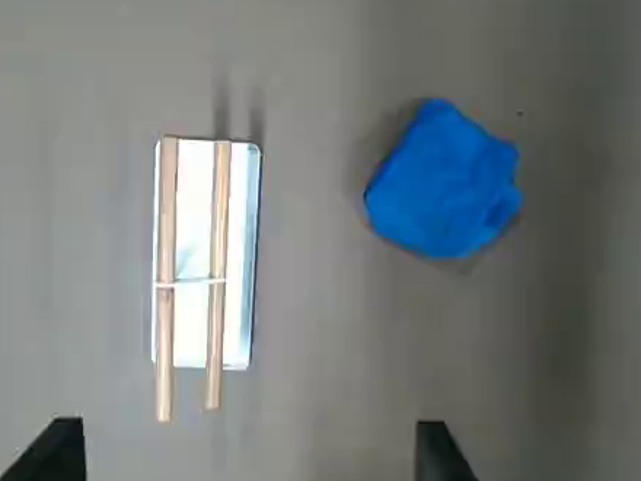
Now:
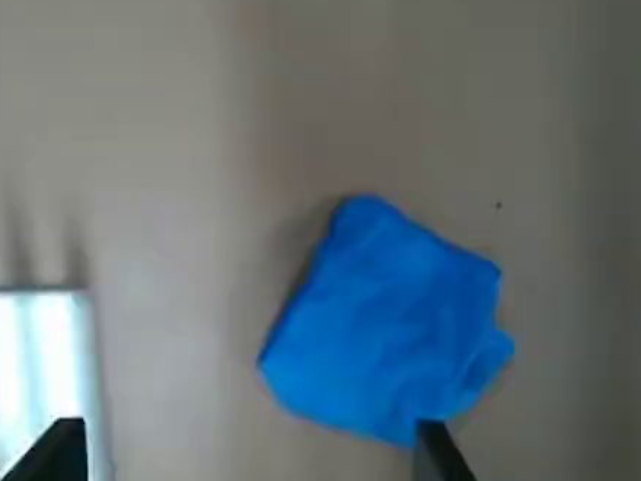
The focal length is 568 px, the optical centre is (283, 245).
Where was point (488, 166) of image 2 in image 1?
[510, 88]
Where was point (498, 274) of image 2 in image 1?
[517, 155]
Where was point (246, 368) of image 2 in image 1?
[352, 201]
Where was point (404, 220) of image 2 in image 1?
[457, 116]
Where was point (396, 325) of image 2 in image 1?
[449, 179]
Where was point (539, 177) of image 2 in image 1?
[541, 97]
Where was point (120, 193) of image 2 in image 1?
[289, 84]
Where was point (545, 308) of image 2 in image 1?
[540, 180]
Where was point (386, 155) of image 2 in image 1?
[450, 75]
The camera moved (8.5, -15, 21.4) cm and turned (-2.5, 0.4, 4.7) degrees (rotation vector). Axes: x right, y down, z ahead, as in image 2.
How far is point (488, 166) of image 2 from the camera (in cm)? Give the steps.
In image 1: (510, 88)
Lens distortion: small
Corrected for the turn = (510, 88) rotated by (2.5, -0.4, -4.7) degrees = (494, 43)
Disparity in y = 43 - 166 = -123 px
Pixels from centre = 43 - 245 = -202 px
Depth = (focal length * move down - pixels from centre * move ahead) / disparity = (568 * (-15) - (-202) * 21.4) / (-123) = (-8520 - (-4322.8)) / (-123) = -4197.2 / (-123) = 34.1 cm
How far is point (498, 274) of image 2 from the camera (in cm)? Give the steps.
In image 1: (517, 155)
Lens distortion: small
Corrected for the turn = (517, 155) rotated by (2.5, -0.4, -4.7) degrees = (505, 111)
Disparity in y = 111 - 274 = -163 px
Pixels from centre = 111 - 245 = -134 px
Depth = (focal length * move down - pixels from centre * move ahead) / disparity = (568 * (-15) - (-134) * 21.4) / (-163) = (-8520 - (-2867.6)) / (-163) = -5652.4 / (-163) = 34.7 cm
